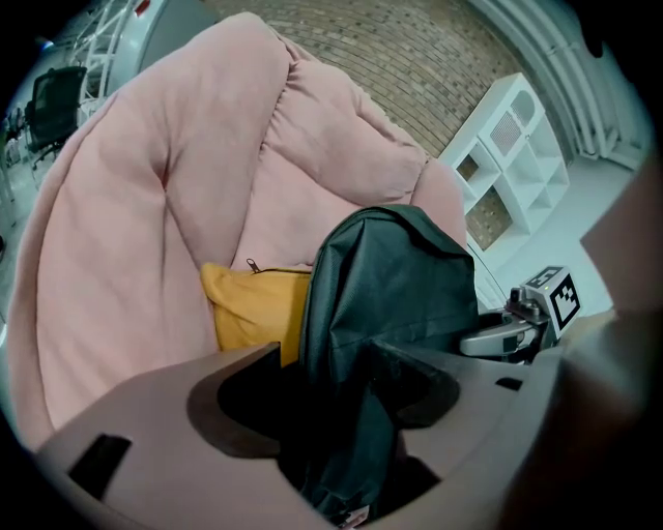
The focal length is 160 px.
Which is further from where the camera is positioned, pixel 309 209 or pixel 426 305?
pixel 309 209

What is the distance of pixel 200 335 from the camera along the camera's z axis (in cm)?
9.9

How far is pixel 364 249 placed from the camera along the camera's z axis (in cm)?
10.3

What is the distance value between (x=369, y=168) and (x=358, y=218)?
205 mm

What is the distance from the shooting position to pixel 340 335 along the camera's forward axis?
91mm

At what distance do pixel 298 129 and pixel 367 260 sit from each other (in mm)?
217

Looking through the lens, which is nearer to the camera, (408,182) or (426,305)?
(426,305)

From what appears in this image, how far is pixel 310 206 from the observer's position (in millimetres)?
242

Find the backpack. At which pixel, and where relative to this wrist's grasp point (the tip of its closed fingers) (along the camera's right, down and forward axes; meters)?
[390,301], offset (0.038, -0.025, 0.002)

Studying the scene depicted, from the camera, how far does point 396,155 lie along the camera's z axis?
0.839 feet

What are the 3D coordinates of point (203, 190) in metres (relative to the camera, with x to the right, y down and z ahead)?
(-0.116, -0.067, 0.113)

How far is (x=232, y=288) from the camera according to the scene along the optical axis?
132 mm

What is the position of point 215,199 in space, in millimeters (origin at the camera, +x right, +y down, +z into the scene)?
(-113, -65, 129)

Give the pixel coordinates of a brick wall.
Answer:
[436, 62]

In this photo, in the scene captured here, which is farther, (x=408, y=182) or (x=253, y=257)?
(x=408, y=182)

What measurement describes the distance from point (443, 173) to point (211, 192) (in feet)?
1.668

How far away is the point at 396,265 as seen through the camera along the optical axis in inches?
4.55

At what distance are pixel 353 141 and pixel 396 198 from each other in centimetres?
15.7

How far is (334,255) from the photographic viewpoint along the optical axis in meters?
0.100
